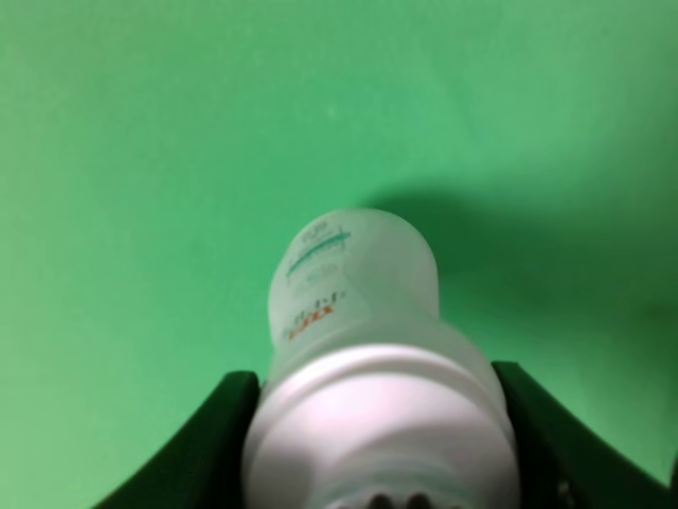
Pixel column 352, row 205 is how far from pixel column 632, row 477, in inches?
6.9 inches
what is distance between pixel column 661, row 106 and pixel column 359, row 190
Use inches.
4.4 inches
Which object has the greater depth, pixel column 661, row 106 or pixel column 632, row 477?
pixel column 661, row 106
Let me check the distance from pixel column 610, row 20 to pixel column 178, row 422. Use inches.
8.9 inches
